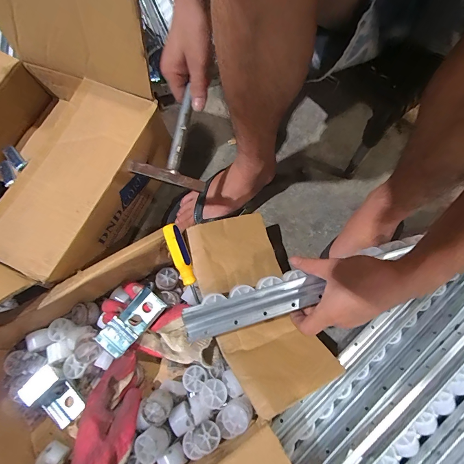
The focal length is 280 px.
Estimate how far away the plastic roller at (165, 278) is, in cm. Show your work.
Opposite edges: (154, 279), (179, 279)
Physical size ≈ 4.0 cm
Apparent size = 179 - 154 = 25 px
Depth = focal length * physical size / apparent size = 280 * 4.0 / 25 = 44.8 cm
